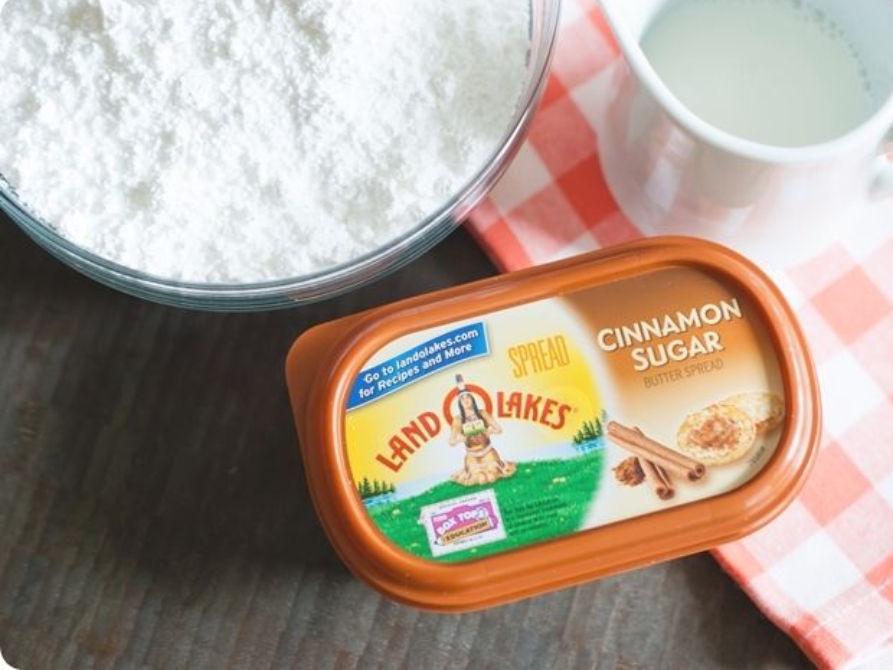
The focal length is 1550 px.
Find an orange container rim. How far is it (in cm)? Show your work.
Pixel: (578, 545)
Endpoints: (306, 471), (815, 398)
Span in the image = √((815 − 306)² + (471 − 398)²) = 514 px
Real span ≈ 12.9 cm
Distance = focal length × real span / span in the image = 1550 × 12.9 / 514 = 38.9 cm
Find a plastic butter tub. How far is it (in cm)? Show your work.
Pixel: (555, 424)
Endpoints: (308, 471), (814, 372)
Span in the image = √((814 − 308)² + (471 − 372)²) = 516 px
Real span ≈ 13.1 cm
Distance = focal length × real span / span in the image = 1550 × 13.1 / 516 = 39.4 cm
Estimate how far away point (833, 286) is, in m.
0.433
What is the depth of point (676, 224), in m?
0.418
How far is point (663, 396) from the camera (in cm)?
39.4
